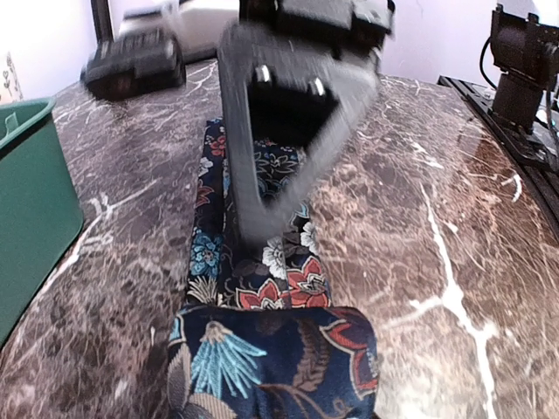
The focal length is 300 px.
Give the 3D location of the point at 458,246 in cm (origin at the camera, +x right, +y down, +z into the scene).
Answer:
(11.4, 2.2, 15.8)

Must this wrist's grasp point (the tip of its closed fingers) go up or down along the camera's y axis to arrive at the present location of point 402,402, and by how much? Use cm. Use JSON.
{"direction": "down", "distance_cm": 2.4}

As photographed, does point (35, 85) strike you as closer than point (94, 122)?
No

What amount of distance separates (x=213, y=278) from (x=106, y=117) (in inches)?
11.27

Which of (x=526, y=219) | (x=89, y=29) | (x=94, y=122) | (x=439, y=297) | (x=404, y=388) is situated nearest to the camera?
(x=404, y=388)

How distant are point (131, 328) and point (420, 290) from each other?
0.472 ft

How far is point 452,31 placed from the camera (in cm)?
43.4

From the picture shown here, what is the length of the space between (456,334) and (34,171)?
224 millimetres

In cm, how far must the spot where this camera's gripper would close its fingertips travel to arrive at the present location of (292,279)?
4.9

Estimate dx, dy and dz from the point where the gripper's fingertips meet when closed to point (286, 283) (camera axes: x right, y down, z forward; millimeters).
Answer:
(4, -21, 41)

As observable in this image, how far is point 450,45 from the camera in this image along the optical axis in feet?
1.478

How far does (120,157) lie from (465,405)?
11.51 inches

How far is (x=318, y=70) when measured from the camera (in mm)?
104

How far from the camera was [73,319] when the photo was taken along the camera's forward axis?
0.404 ft

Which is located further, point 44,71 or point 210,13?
point 44,71

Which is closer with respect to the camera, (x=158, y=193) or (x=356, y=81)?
(x=356, y=81)

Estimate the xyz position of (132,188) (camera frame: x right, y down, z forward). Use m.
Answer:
(-0.103, -0.016, 0.204)

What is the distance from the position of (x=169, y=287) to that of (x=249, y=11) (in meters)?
0.132

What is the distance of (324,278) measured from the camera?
13.7 cm

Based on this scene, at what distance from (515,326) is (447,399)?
6.1cm

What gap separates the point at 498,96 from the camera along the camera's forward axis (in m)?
0.284

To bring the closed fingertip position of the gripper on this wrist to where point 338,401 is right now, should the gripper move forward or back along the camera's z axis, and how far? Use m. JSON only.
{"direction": "back", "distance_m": 0.035}

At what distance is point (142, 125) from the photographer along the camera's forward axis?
28.7 centimetres

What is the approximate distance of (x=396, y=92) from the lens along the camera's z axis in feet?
1.186

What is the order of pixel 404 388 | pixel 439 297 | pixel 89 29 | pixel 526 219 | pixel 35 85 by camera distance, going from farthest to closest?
1. pixel 89 29
2. pixel 35 85
3. pixel 526 219
4. pixel 439 297
5. pixel 404 388

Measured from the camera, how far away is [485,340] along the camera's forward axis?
112mm

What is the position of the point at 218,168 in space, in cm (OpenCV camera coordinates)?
(-3.7, -2.9, 20.3)
